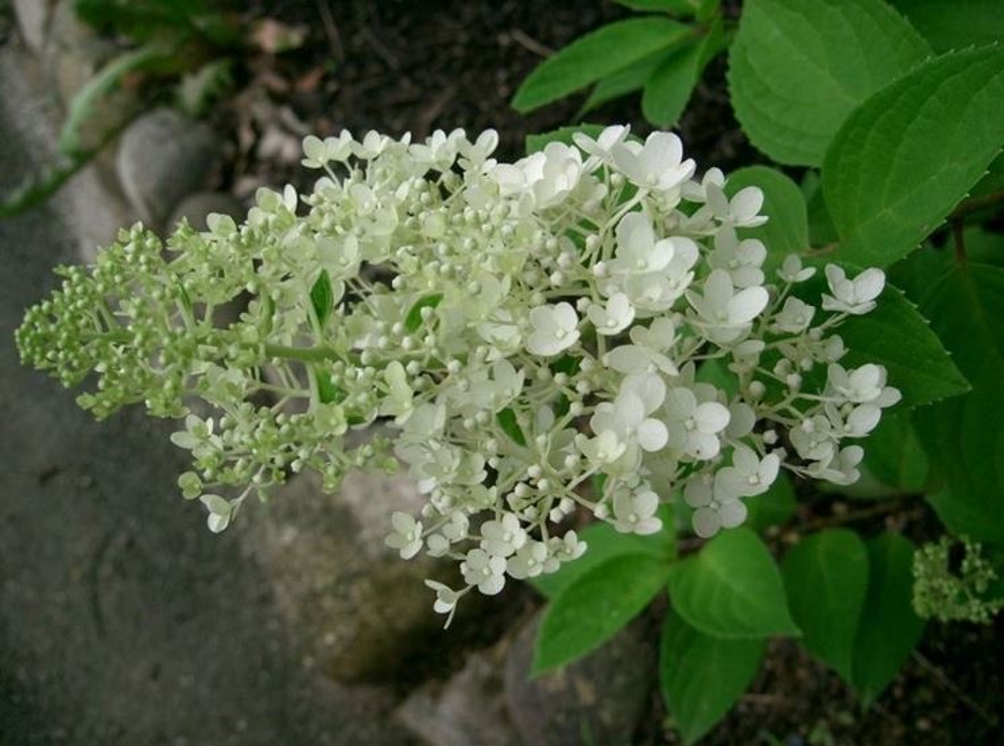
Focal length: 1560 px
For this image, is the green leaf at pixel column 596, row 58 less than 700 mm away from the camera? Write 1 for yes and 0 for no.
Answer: 1
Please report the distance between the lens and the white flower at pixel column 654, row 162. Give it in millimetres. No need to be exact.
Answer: about 388 mm
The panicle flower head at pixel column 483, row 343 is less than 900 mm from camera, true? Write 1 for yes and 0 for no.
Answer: 1
